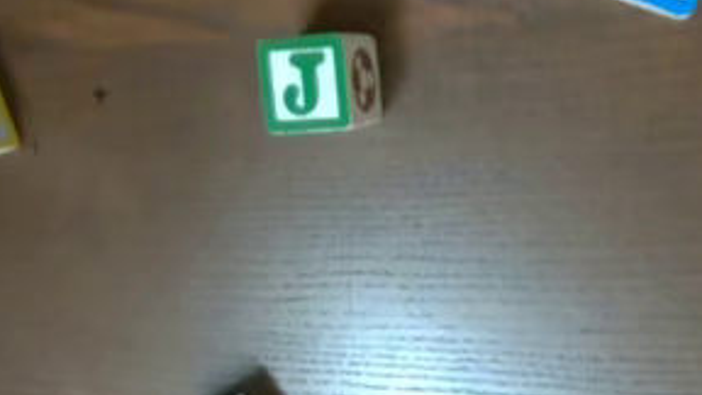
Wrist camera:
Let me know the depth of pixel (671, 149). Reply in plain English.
The distance from the camera to pixel (671, 149) is 25.2 cm.
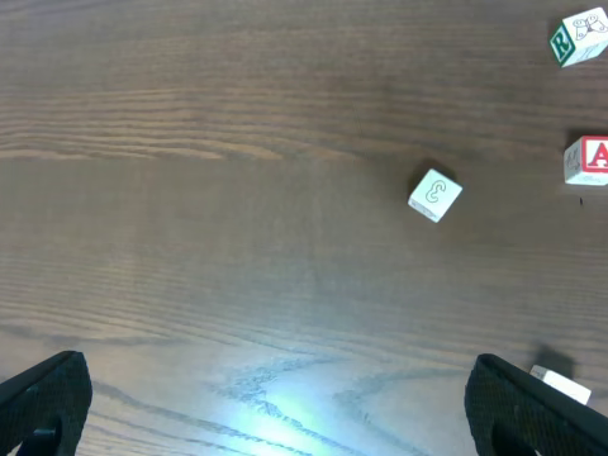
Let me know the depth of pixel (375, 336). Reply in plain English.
The distance from the camera to pixel (375, 336) is 35.9 cm.
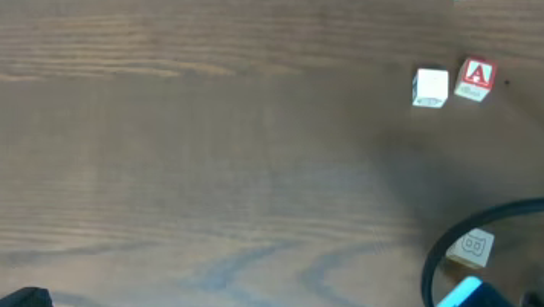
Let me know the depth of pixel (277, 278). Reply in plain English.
The distance from the camera to pixel (277, 278) is 47.8 cm.
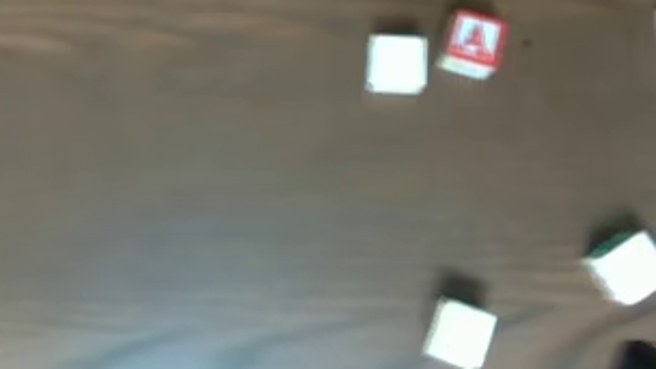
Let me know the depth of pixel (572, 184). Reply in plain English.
The distance from the camera to pixel (572, 184) is 44.4 cm.
